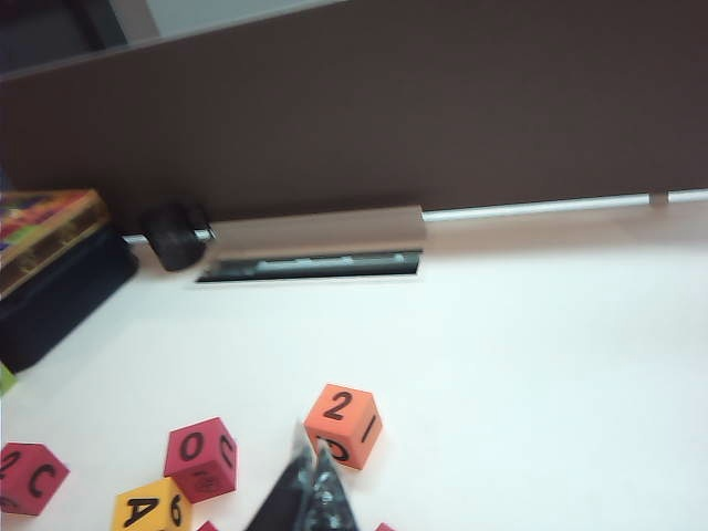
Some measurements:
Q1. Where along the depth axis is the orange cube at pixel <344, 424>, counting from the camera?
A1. 45.4 cm

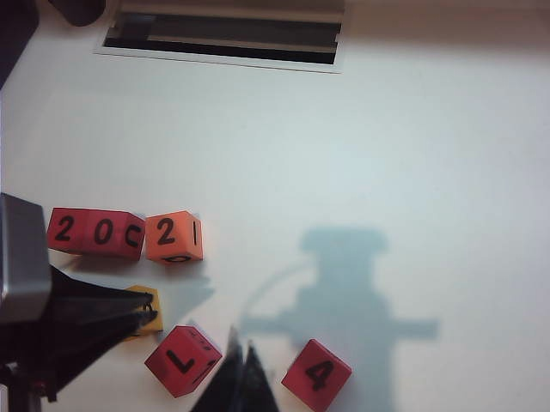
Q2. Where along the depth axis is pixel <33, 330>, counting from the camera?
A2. 24.2 cm

